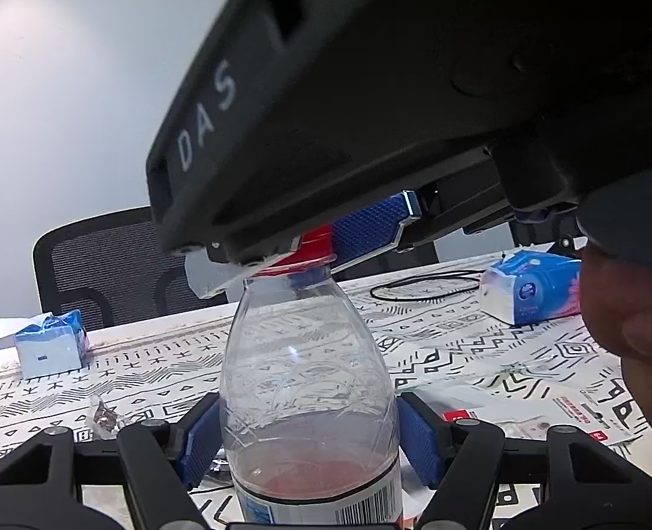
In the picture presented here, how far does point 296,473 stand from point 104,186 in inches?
59.82

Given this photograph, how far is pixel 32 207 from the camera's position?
1.266 m

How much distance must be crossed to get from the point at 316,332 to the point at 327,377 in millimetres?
15

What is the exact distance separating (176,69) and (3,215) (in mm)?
800

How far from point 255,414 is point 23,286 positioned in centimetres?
151.8

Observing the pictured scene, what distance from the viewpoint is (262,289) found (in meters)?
0.144

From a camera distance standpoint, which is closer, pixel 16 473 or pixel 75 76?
pixel 16 473

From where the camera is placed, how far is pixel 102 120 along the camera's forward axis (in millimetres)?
1356

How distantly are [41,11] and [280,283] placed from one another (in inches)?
67.72

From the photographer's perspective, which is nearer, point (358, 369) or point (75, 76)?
point (358, 369)

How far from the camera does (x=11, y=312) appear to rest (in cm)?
123.9

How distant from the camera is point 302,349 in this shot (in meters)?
0.134

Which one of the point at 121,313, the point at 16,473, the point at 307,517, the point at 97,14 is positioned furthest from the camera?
the point at 97,14

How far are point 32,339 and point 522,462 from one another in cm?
60.1

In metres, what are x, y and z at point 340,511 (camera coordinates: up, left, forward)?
(-0.076, -0.005, 0.123)

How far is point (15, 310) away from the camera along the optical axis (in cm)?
125.1

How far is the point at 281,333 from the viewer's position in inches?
5.37

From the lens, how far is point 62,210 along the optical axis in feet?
4.323

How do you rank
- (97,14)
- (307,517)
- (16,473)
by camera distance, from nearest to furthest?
1. (16,473)
2. (307,517)
3. (97,14)

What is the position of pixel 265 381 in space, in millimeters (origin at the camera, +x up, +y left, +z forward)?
(-35, 18, 131)

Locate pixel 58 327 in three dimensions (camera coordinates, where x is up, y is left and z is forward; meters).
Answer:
(-0.077, 0.359, 0.518)

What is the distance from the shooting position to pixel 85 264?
0.952 metres

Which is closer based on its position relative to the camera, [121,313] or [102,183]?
[121,313]
